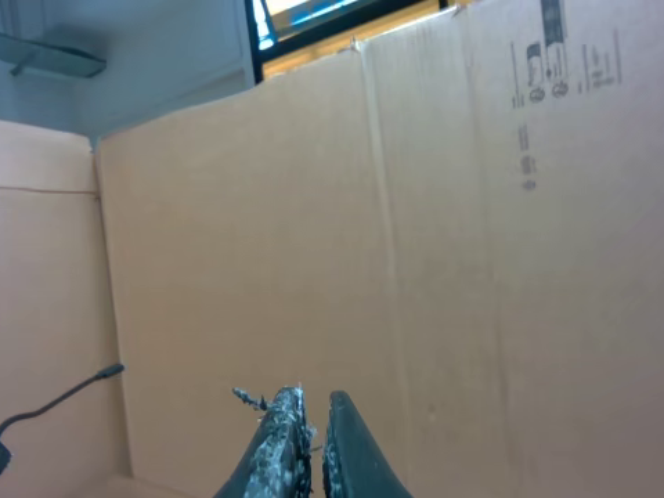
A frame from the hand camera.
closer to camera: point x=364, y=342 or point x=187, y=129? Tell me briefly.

Between point x=187, y=129 and point x=364, y=342, the nearer to the camera turns out to be point x=364, y=342.

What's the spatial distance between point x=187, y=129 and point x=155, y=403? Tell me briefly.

A straight line from point x=187, y=129 to point x=155, y=403 would be 22.4 in long.

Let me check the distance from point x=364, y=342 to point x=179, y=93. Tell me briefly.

The vector from point x=364, y=342 to point x=179, y=93 has a length of 138.3 in.

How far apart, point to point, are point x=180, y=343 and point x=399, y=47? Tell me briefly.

The segment joining point x=180, y=343 and point x=399, y=47 has a length of 26.3 in.

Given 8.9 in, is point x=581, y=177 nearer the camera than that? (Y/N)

N

